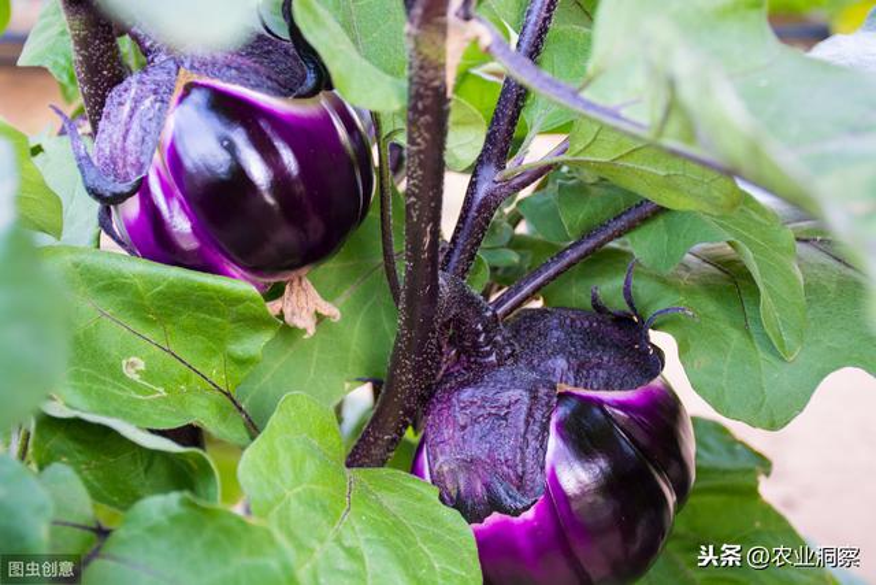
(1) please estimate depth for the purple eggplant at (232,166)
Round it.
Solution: 56 centimetres
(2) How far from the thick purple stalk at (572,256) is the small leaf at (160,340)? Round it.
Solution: 18 centimetres
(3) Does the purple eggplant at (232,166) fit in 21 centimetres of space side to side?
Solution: yep
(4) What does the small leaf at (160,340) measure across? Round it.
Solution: 6 centimetres
